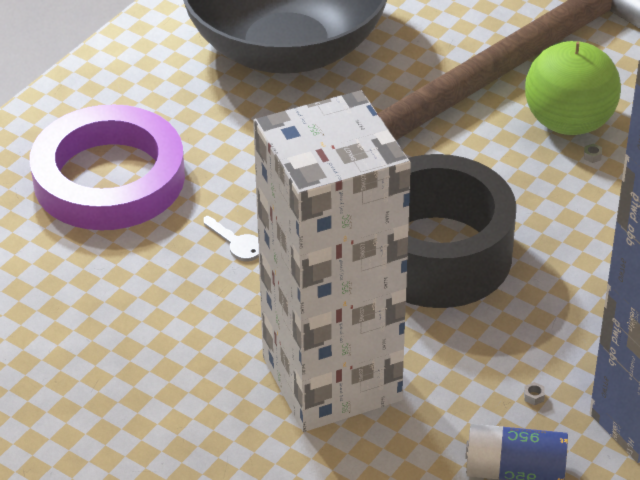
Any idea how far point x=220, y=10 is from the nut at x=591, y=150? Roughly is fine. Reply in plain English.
My estimate is 0.3 metres.
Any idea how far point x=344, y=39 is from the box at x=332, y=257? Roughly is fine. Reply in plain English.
My estimate is 0.3 metres.
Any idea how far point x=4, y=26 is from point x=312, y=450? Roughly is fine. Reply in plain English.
My estimate is 1.9 metres.
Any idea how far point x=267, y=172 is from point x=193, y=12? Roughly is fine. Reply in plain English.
My estimate is 0.4 metres.
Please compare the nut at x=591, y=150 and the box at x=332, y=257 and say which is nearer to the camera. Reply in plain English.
It looks like the box is nearer.
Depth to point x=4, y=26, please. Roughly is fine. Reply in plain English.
Maybe 3.0 metres.
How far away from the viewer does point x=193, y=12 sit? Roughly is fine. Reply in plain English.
Approximately 1.5 metres.
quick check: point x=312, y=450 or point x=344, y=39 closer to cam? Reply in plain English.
That's point x=312, y=450.
